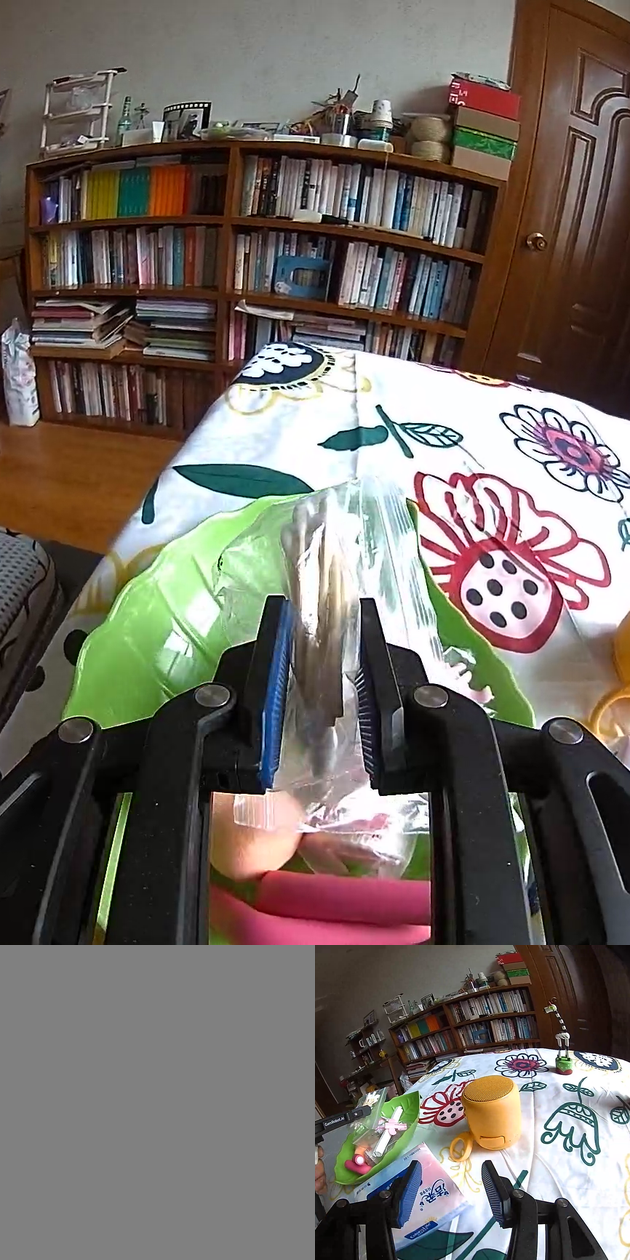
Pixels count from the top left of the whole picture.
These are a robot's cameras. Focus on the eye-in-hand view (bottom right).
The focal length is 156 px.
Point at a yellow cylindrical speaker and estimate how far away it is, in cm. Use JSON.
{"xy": [492, 1112], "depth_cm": 15.8}
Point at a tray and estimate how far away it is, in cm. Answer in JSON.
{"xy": [406, 1104], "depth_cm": 35.0}
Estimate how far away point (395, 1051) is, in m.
1.82
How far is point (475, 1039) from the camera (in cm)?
134.3
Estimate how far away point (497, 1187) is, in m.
0.08
